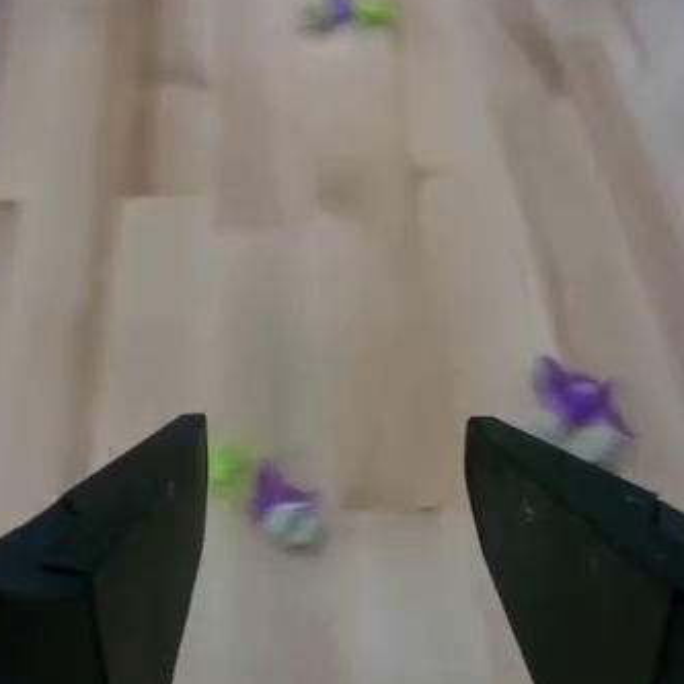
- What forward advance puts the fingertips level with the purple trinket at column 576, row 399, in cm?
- About 12.3 centimeters
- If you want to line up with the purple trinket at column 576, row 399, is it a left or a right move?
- Right
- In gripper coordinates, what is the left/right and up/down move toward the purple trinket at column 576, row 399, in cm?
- 9.8 centimeters to the right and 5.2 centimeters down
